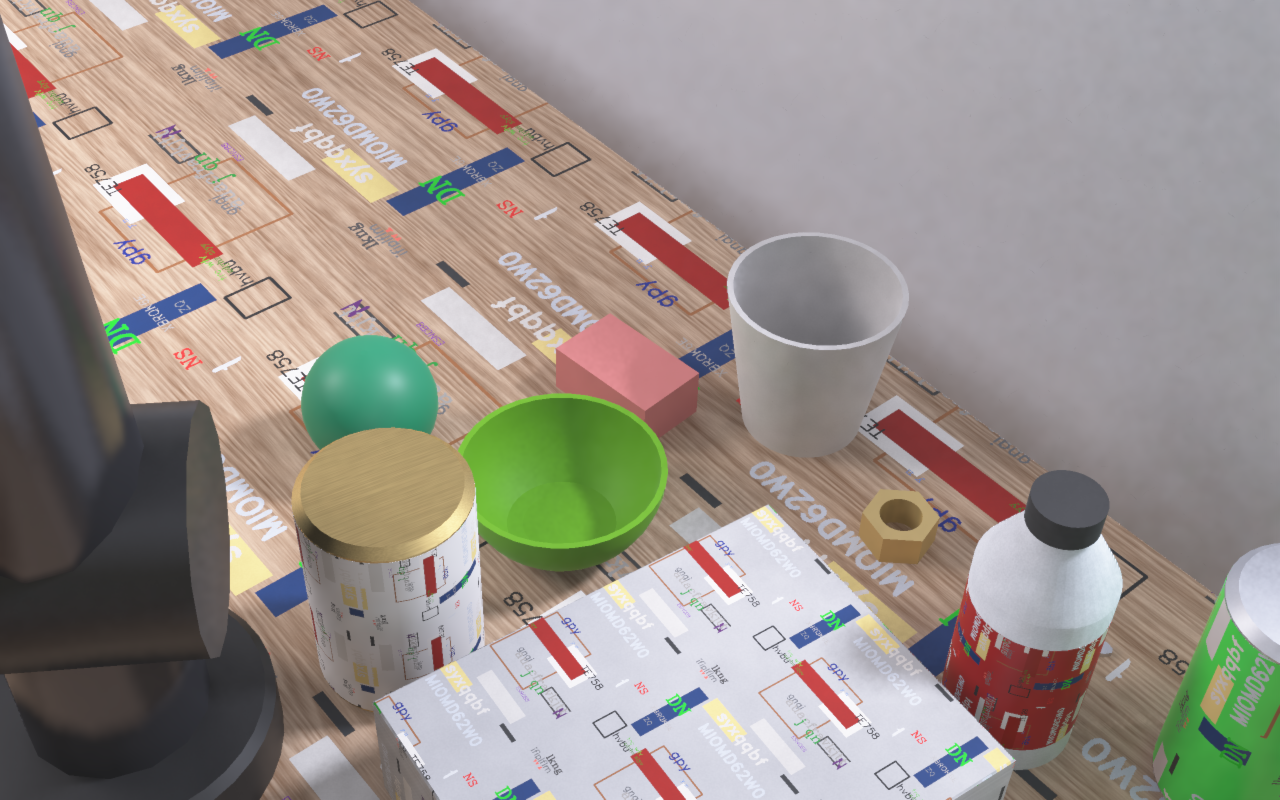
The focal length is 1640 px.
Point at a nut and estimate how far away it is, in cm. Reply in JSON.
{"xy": [902, 513], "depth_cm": 80.1}
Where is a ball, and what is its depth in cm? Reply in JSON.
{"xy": [367, 390], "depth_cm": 77.6}
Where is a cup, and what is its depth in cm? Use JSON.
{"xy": [811, 309], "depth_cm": 85.3}
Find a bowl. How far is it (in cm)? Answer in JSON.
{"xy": [564, 480], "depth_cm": 81.4}
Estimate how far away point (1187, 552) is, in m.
0.956
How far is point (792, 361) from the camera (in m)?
0.778
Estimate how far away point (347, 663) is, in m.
0.694
